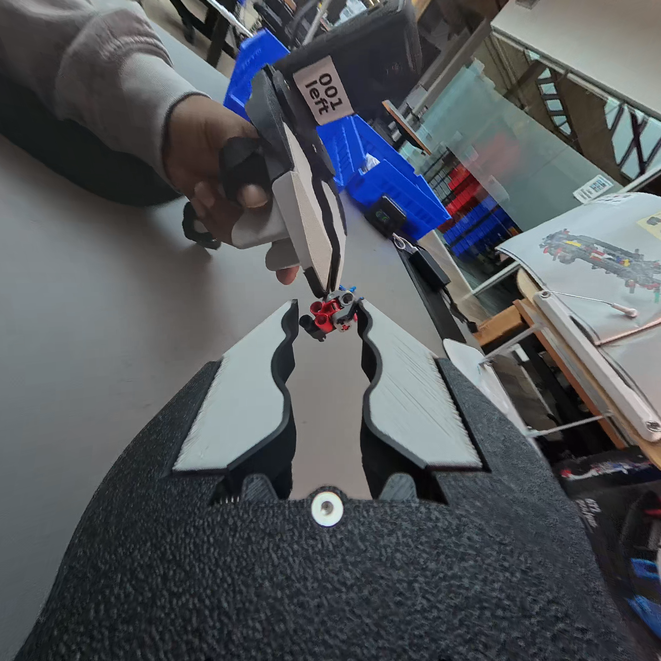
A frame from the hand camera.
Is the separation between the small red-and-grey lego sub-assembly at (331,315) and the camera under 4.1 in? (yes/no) No
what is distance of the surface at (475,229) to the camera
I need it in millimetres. Somewhere near 4572 mm.
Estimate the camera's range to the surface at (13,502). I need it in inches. I'd say 4.6 in.
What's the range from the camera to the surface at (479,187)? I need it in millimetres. 4572 mm from the camera.
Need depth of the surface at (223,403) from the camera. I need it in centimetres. 7.8 cm.
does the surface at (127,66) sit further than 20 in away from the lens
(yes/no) No
